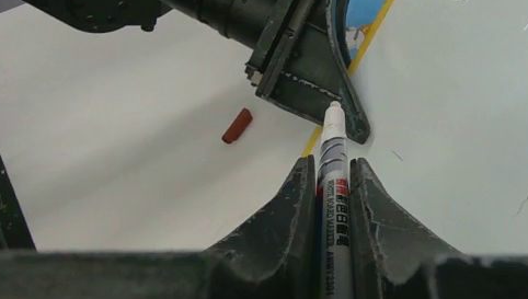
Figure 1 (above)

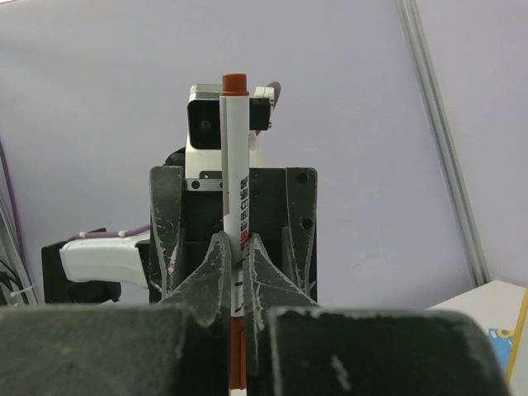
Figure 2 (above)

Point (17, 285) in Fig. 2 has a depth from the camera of 0.696 m.
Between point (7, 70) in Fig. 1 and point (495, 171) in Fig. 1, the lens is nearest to point (495, 171) in Fig. 1.
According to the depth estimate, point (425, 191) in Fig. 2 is 0.916 m from the camera.
